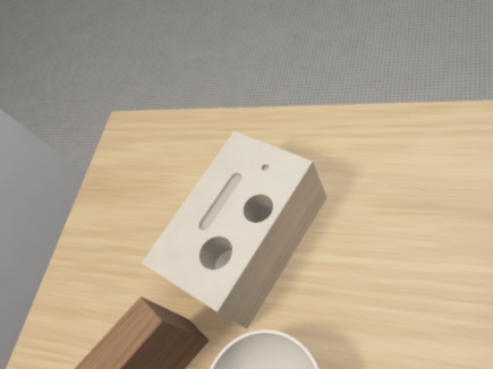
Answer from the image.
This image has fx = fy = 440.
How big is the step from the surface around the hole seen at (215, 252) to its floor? 32mm
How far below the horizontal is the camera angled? 54°
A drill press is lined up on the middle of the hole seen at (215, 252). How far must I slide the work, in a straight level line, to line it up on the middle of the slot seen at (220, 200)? 48mm
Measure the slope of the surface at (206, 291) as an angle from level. 0°
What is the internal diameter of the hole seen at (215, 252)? 29mm
